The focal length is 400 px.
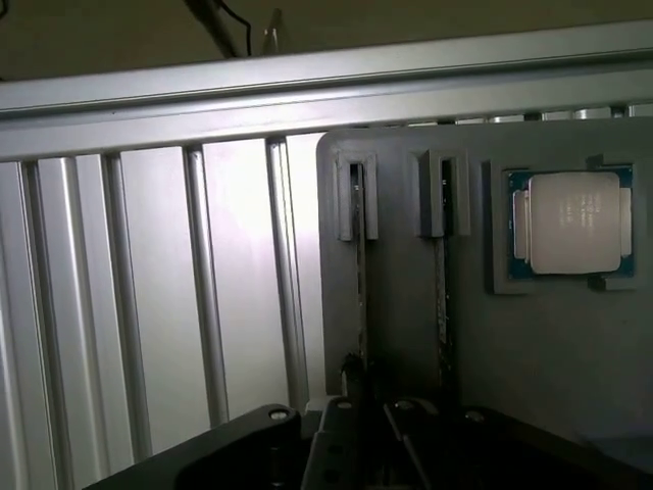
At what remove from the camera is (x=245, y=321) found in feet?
0.626

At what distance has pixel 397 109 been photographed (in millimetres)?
185

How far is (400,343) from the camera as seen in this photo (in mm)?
180

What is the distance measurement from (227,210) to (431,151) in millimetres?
96

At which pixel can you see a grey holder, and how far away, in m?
[409, 337], 0.179 m

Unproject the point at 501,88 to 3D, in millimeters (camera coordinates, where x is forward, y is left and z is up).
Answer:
(184, -81, 74)

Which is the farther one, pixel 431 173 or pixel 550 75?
pixel 550 75

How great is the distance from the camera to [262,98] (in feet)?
0.617

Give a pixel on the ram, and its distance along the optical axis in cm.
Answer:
(359, 275), 16.9 cm

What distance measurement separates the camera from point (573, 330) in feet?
0.586

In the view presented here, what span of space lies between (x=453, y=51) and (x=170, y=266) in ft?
0.544

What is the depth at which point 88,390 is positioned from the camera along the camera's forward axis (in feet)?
0.634

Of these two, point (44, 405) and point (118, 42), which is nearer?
point (44, 405)

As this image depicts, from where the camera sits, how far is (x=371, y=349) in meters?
0.180

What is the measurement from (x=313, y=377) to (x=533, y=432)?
0.114 metres

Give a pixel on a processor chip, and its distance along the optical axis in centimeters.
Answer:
(570, 223), 16.4 centimeters

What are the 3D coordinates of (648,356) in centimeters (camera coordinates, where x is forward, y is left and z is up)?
(17.9, -14.5, -4.8)

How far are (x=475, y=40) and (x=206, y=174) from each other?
0.139 metres

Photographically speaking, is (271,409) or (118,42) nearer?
(271,409)

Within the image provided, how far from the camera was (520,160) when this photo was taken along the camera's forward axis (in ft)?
0.568
